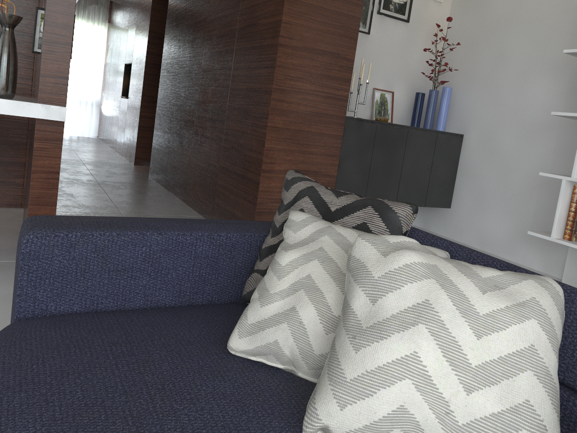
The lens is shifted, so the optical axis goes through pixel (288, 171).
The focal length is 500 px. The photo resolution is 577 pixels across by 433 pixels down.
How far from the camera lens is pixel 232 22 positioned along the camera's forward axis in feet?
11.9

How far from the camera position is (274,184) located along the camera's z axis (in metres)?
3.08

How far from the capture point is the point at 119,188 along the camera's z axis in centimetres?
454

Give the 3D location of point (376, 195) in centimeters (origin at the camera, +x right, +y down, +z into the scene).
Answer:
(62, 16, 352)

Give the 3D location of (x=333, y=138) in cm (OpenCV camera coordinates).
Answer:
(29, -22, 323)

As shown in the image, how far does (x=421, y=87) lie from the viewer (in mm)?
4070

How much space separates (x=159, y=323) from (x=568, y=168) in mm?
2848

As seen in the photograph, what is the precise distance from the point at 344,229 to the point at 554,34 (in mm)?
2818

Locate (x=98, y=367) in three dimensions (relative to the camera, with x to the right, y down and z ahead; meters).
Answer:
(-0.36, 0.37, 0.95)

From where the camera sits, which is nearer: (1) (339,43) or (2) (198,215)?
(1) (339,43)

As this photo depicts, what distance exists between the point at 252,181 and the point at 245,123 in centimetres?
41

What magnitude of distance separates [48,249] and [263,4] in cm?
238

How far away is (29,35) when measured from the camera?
320 centimetres

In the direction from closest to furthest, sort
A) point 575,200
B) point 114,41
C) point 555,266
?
point 575,200
point 555,266
point 114,41

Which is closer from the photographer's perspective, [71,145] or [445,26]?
[445,26]

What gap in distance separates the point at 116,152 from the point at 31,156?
531 cm

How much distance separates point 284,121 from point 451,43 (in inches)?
72.3

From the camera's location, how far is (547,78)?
328 cm

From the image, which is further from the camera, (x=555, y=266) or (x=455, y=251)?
(x=555, y=266)

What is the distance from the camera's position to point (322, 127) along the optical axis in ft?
10.4

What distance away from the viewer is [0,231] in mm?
2771

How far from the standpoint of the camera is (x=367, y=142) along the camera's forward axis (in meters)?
3.40

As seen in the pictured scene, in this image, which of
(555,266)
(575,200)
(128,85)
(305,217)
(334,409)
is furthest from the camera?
(128,85)
